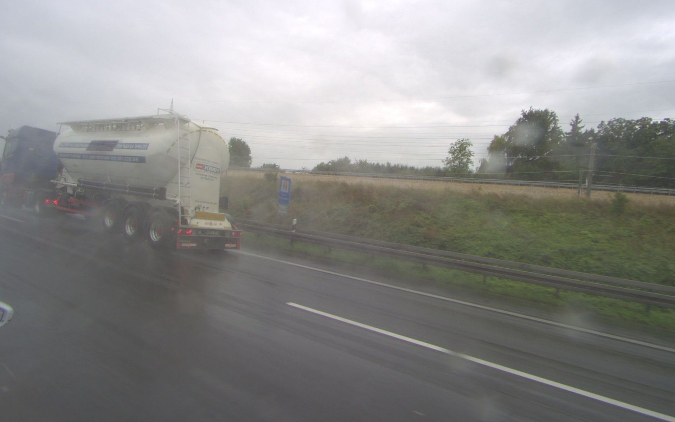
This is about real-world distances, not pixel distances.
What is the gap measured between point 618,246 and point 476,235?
487 centimetres

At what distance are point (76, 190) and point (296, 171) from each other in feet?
30.1

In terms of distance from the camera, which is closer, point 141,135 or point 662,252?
point 141,135

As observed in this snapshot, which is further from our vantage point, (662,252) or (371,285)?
(662,252)

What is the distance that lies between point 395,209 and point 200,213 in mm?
11122

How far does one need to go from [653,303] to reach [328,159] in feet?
40.9

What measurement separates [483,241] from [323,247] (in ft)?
22.1

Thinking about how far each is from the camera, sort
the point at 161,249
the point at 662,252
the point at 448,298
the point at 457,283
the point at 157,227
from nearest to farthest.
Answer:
the point at 448,298, the point at 161,249, the point at 157,227, the point at 457,283, the point at 662,252

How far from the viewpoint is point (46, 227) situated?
507 inches

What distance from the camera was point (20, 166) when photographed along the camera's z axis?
595 inches

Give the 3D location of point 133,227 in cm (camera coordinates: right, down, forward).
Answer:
(-584, 19, 987)

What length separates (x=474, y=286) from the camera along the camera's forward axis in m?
10.6

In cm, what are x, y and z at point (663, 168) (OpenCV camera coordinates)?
(5558, -858, 5946)

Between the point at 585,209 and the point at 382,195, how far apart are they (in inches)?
396

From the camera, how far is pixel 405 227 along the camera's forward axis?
16.3 metres

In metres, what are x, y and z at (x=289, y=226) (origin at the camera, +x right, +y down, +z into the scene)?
(-2.37, 0.28, 16.60)

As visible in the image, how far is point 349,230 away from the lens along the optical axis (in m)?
17.3

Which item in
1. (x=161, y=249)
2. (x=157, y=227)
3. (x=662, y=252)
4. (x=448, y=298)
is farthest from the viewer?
(x=662, y=252)

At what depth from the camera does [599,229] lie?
13.9 metres

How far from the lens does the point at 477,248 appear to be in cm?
1399

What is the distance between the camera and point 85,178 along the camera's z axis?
12322 millimetres

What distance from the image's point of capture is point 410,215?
1740 centimetres
